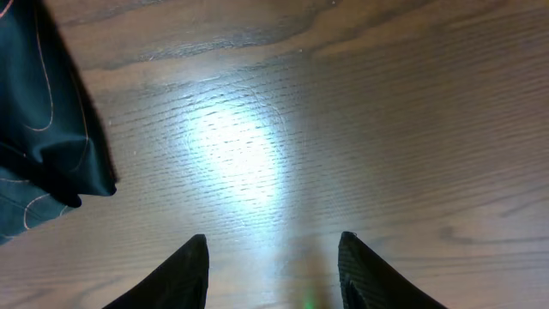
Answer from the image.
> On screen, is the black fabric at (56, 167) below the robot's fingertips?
no
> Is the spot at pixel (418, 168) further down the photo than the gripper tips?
no
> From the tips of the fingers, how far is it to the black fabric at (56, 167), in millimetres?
182 mm
